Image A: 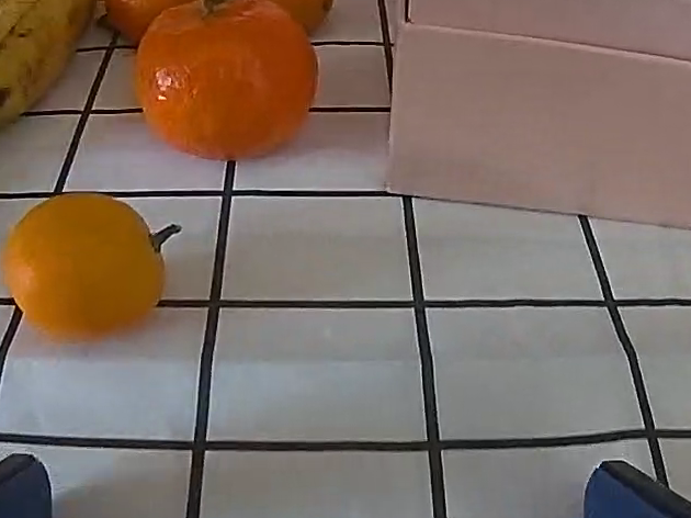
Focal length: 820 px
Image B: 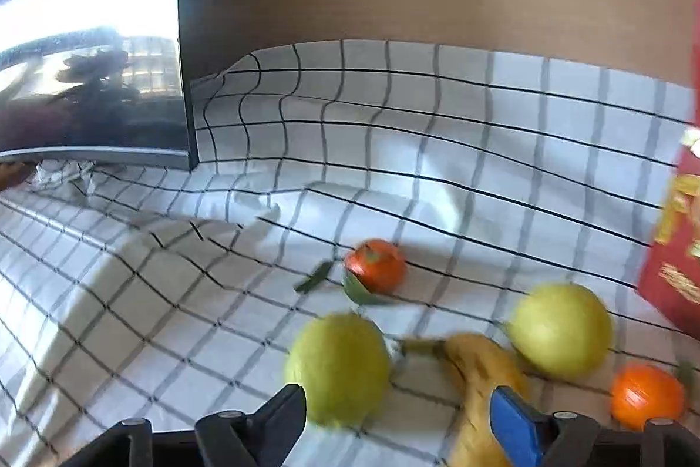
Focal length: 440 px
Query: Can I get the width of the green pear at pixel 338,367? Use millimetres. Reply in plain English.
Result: Something like 56 millimeters.
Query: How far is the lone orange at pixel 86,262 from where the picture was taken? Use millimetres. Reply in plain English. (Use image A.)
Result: Its depth is about 162 millimeters.
